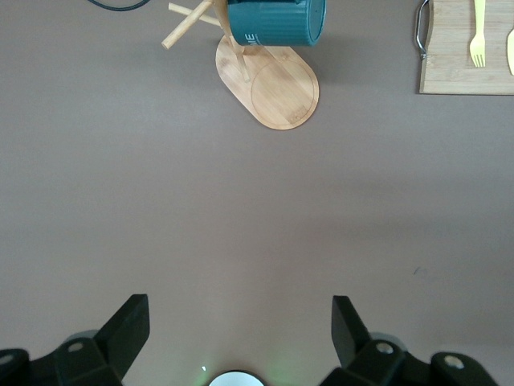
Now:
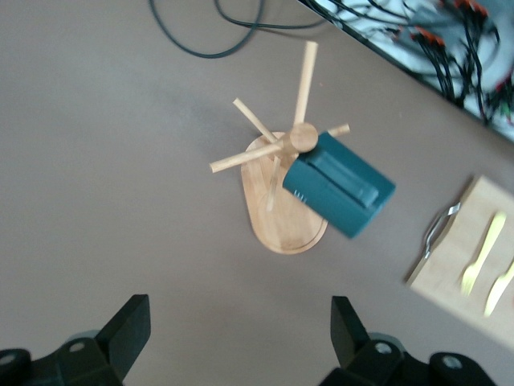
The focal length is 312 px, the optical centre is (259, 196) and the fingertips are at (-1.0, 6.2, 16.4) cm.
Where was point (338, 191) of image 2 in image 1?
[269, 3]
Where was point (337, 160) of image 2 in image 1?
out of view
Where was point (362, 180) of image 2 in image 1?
out of view
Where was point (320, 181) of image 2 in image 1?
[252, 7]
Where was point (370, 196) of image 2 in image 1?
out of view
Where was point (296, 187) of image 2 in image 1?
[244, 32]
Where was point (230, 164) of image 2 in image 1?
[176, 34]
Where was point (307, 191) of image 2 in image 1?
[252, 27]
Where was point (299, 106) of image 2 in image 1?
out of view
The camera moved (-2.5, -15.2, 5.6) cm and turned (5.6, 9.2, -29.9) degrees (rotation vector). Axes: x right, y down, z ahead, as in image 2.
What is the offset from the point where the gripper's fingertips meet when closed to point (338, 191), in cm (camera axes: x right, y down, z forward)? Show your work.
In image 1: (269, 3)
Lens distortion: small
With the camera's turn undone = (269, 3) rotated by (-5.6, -9.2, 29.9) degrees = (303, 60)
Parallax in y = 60 − 191 = -131 px
Pixels from centre = 60 − 196 = -136 px
Depth = (focal length × move down − pixels from centre × move ahead) / parallax = (312 × (-15.2) − (-136) × 5.6) / (-131) = (-4742.4 − (-761.6)) / (-131) = -3980.8 / (-131) = 30.4 cm
Right of the camera = (x − centre x) × depth / focal length = (338 − 259) × 30.4 / 312 = 7.7 cm
Down from the camera = (y − centre y) × depth / focal length = (191 − 196) × 30.4 / 312 = -0.5 cm
Offset = (right, down, depth) − fingertips = (7.7, -0.5, 30.4) − (-1.0, 6.2, 16.4) = (8.7, -6.7, 14.0) cm
Between the fingers? no
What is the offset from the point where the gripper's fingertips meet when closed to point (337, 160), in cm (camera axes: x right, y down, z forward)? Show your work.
In image 1: out of view, so can't triangulate
Depth by eye ≈ 29.2 cm
Right of the camera = (x − centre x) × depth / focal length = (337 − 259) × 29.2 / 312 = 7.3 cm
Down from the camera = (y − centre y) × depth / focal length = (160 − 196) × 29.2 / 312 = -3.4 cm
Offset = (right, down, depth) − fingertips = (7.3, -3.4, 29.2) − (-1.0, 6.2, 16.4) = (8.3, -9.6, 12.8) cm
Between the fingers? no
